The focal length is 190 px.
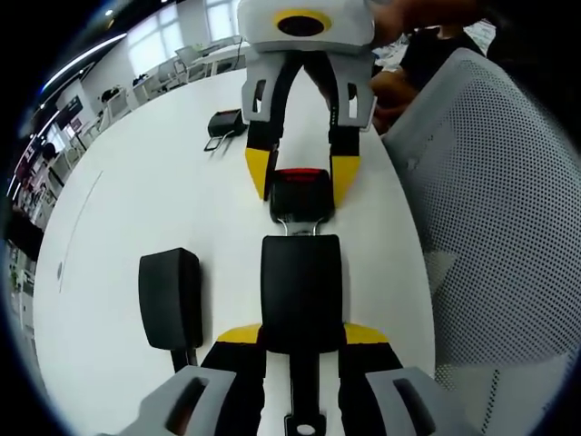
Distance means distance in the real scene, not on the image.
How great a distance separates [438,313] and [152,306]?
9.96 inches

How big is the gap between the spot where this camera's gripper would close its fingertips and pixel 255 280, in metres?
0.050

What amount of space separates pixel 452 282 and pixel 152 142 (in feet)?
1.540

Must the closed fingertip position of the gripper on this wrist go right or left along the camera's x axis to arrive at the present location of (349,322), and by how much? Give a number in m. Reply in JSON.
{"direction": "right", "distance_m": 0.035}

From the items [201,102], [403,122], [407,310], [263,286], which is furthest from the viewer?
[201,102]

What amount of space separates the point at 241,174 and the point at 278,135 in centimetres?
6.5

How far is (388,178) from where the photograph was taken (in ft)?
0.621

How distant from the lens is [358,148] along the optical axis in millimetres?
136

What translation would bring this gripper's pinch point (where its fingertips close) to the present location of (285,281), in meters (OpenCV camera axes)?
(-0.011, -0.030, -0.008)

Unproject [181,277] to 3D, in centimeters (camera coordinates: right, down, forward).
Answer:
(-8.4, 3.4, 11.8)

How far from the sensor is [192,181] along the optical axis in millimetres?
192

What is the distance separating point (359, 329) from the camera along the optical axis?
0.092 m

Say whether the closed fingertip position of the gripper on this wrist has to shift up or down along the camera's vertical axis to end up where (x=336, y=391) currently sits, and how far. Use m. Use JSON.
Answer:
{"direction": "down", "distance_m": 0.061}

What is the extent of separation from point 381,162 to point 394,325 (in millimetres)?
174

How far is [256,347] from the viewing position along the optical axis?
79 mm

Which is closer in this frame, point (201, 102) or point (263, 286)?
point (263, 286)

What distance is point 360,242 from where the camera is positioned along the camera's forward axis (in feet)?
0.516

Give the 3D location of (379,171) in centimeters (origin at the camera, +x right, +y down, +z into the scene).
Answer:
(9.0, -6.6, 19.4)

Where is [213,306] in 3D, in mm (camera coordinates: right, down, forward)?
(-67, 60, 134)

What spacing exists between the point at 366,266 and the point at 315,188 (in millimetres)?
76

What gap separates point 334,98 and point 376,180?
0.098m

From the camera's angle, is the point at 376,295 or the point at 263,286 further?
the point at 376,295

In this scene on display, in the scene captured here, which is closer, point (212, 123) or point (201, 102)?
point (212, 123)

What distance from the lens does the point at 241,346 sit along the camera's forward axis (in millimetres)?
78

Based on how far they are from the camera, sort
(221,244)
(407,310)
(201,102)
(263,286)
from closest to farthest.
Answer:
(263,286)
(407,310)
(221,244)
(201,102)

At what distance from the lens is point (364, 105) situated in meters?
0.115

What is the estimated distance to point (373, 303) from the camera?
0.134m
